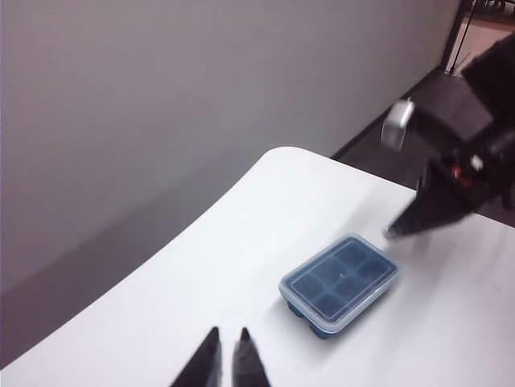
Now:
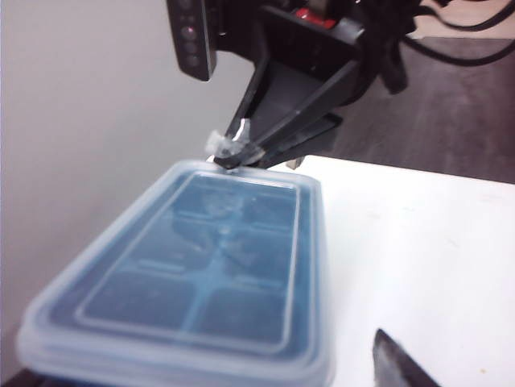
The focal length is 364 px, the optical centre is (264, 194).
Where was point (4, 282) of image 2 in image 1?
[52, 225]
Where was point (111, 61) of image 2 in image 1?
[193, 42]
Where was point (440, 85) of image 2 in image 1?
hidden
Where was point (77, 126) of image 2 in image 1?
[149, 96]
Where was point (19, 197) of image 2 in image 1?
[85, 149]
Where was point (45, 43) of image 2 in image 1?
[142, 12]
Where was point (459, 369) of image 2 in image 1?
out of view
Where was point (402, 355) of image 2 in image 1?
on the gripper
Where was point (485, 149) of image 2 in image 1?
out of view
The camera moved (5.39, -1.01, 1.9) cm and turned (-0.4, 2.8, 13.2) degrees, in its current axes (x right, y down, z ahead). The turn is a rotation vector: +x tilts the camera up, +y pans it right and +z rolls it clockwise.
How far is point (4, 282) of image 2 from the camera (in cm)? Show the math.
Same point in image 1: (52, 225)
Lens distortion: small
With the camera's turn undone = (52, 225) rotated by (0.4, -2.8, -13.2) degrees = (41, 274)
Parallax in x = 41 − 4 = 37 px
Pixels from centre = 41 − 264 = -223 px
Depth = (focal length × move right − pixels from centre × move ahead) ÷ parallax = (364 × 5.39 − (-223) × 1.9) ÷ 37 = (1961.96 − (-423.7)) ÷ 37 = 2385.66 ÷ 37 = 64.5 cm
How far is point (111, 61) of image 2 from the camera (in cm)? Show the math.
Same point in image 1: (193, 42)
Lens distortion: small
With the camera's turn undone = (193, 42) rotated by (0.4, -2.8, -13.2) degrees = (140, 60)
Parallax in x = 140 − 111 = 29 px
Pixels from centre = 140 − 264 = -124 px
Depth = (focal length × move right − pixels from centre × move ahead) ÷ parallax = (364 × 5.39 − (-124) × 1.9) ÷ 29 = (1961.96 − (-235.6)) ÷ 29 = 2197.56 ÷ 29 = 75.8 cm
